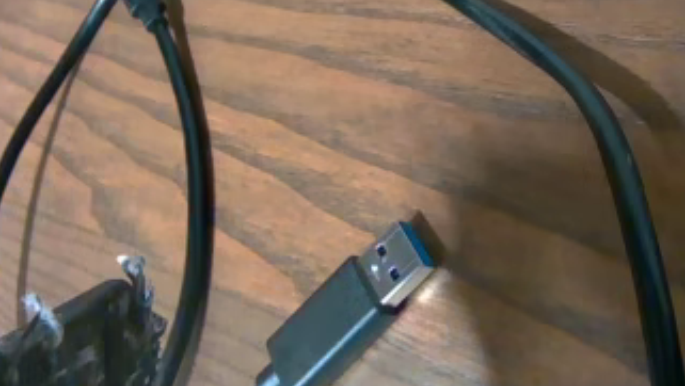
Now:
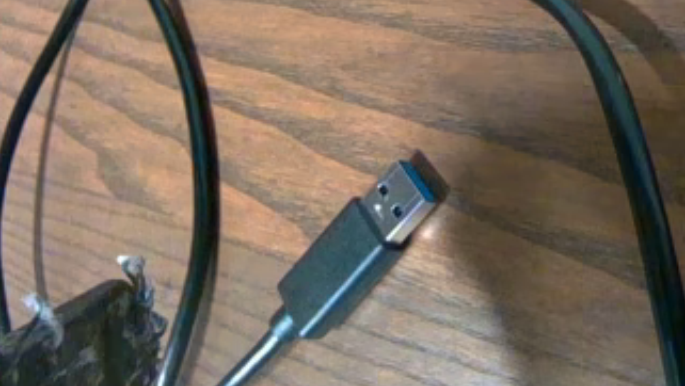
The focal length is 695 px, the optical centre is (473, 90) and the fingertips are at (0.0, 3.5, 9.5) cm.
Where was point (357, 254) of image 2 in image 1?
[350, 315]
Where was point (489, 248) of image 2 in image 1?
[486, 319]
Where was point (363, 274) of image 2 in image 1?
[356, 336]
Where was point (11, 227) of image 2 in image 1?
out of view
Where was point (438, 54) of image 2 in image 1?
[445, 115]
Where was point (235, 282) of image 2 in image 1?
[223, 334]
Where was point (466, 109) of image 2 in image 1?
[470, 174]
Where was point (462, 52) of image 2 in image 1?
[469, 115]
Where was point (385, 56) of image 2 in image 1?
[391, 113]
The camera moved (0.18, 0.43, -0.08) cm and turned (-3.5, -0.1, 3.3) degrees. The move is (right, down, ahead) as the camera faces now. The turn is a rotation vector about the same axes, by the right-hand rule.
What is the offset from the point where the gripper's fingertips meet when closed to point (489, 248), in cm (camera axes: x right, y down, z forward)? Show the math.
Match in image 1: (486, 319)
Lens distortion: small
Corrected for the turn = (486, 319) rotated by (3.5, 0.1, -3.3) degrees = (499, 272)
Shift in y = 272 - 248 = 24 px
Pixels from centre = 272 - 90 = 182 px
Depth = (focal length * move down - pixels from centre * move ahead) / shift = (695 * 0.43 - 182 * (-0.08)) / 24 = (298.85 - (-14.56)) / 24 = 313.41 / 24 = 13.1 cm
Right of the camera = (x - centre x) * depth / focal length = (489 - 473) * 13.1 / 695 = 0.3 cm
Down from the camera = (y - centre y) * depth / focal length = (248 - 90) * 13.1 / 695 = 3.0 cm
From the fingertips = (right, down, depth) - fingertips = (0.3, 3.0, 13.1) - (0.0, 3.5, 9.5) = (0.3, -0.5, 3.6) cm
Would closing now pinch that exact spot? no
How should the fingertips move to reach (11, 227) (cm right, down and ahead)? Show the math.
Match in image 1: out of view, so can't triangulate
Estimated depth: about 23.0 cm
Right of the camera: about -15.5 cm
Down from the camera: about 4.6 cm
From the fingertips = (right, down, depth) - fingertips = (-15.5, 4.6, 23.0) - (0.0, 3.5, 9.5) = (-15.5, 1.1, 13.5) cm
Would closing now pinch that exact spot? no
